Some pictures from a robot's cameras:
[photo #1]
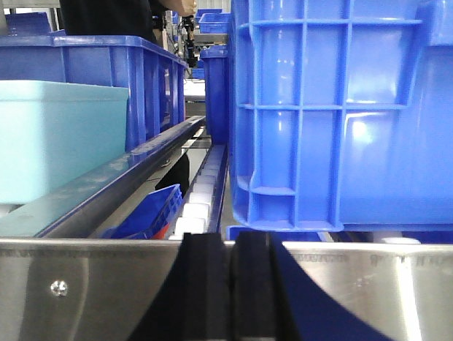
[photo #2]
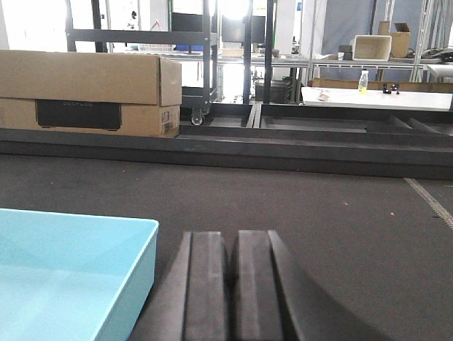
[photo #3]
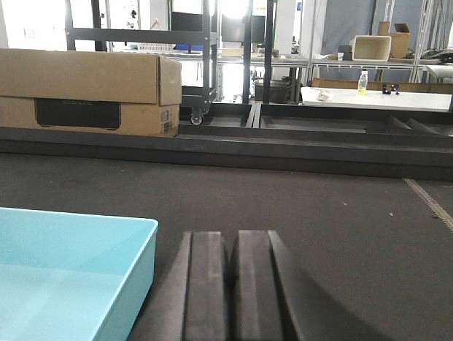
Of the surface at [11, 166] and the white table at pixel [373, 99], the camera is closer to the surface at [11, 166].
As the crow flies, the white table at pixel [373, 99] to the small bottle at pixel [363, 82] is 8 inches.
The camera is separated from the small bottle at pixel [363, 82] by 88 inches.
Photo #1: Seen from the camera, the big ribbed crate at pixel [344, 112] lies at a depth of 10 inches.
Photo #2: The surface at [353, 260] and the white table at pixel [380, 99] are 68 inches apart.
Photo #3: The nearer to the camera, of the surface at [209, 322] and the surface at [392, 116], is the surface at [209, 322].
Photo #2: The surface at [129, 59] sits 37 inches from the camera.
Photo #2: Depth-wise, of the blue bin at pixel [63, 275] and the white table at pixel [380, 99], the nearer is the blue bin.
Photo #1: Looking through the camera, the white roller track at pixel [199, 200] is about 14 inches away.
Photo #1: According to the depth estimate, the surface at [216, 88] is 28 inches from the camera.
